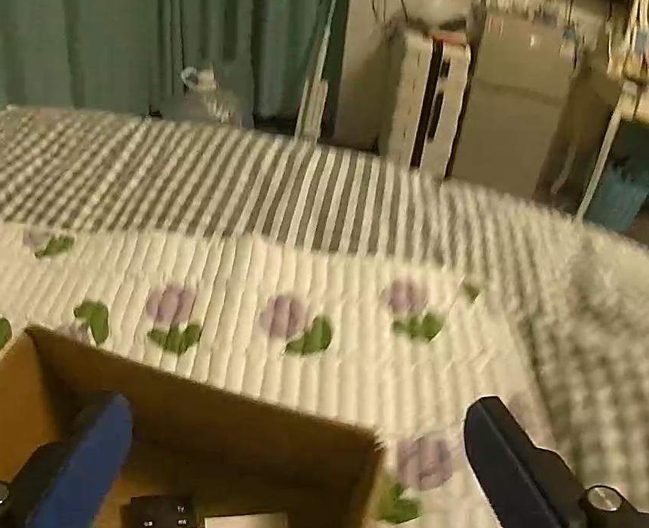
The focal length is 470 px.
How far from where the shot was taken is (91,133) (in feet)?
1.883

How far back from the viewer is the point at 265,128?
7.520ft

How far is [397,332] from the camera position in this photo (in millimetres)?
397

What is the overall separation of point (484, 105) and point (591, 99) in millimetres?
601

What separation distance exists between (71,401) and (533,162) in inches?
79.32

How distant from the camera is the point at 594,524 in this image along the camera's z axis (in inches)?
2.71

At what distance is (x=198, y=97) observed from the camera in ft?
5.254

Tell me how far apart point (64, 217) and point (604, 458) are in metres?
0.541

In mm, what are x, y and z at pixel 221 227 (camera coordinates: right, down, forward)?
(-104, -37, 469)

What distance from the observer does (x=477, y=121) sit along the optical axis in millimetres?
1799

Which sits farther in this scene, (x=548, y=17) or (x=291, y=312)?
(x=548, y=17)

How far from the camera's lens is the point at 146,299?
39.7 centimetres

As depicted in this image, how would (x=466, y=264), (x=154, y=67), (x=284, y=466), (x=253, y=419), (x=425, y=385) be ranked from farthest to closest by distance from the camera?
(x=154, y=67), (x=466, y=264), (x=425, y=385), (x=284, y=466), (x=253, y=419)

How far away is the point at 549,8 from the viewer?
64.03 inches

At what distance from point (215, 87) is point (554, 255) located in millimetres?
1453

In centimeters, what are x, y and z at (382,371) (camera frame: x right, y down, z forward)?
(4.6, 8.4, 36.7)

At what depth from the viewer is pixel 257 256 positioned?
43.8 cm

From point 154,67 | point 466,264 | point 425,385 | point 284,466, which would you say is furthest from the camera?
point 154,67

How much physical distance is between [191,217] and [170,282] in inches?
3.59

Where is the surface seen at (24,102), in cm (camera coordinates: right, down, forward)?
(-94.7, -51.8, 122.6)

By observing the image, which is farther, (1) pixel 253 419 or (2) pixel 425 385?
(2) pixel 425 385

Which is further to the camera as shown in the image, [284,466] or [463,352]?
[463,352]

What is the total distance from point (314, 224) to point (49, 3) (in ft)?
4.599
